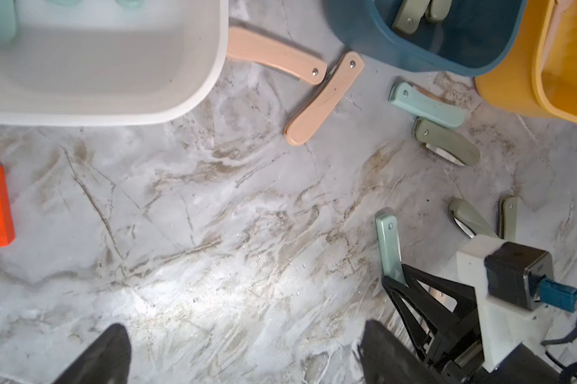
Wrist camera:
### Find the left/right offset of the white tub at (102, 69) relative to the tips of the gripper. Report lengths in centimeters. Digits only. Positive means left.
10.1

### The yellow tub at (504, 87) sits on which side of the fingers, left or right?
right

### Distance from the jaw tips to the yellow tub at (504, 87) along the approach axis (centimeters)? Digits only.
23.3

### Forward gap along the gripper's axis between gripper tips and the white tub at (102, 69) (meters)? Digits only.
0.156

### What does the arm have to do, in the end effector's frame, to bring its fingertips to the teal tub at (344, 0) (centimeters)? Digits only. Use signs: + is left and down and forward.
(-7.4, -9.4, 18.7)

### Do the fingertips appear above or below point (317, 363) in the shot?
Above.

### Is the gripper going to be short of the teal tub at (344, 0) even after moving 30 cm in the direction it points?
No.

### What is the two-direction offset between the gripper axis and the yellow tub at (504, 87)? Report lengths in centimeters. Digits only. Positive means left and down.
(-25.7, -2.4)

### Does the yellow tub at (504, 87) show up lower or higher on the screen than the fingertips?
Higher.

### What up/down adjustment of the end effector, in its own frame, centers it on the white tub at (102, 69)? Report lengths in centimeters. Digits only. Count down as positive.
-5.2

